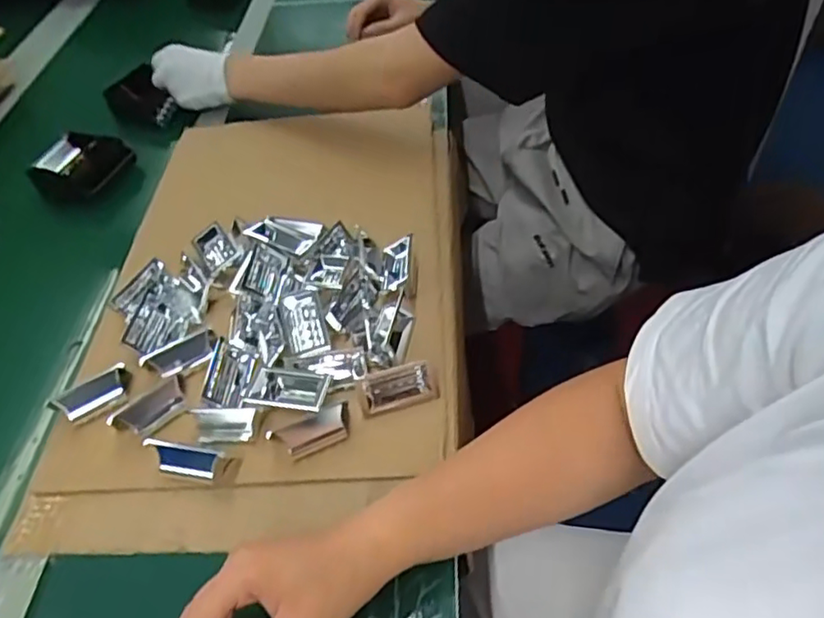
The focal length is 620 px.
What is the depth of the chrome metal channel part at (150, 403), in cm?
49.8
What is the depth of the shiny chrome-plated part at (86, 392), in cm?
51.5
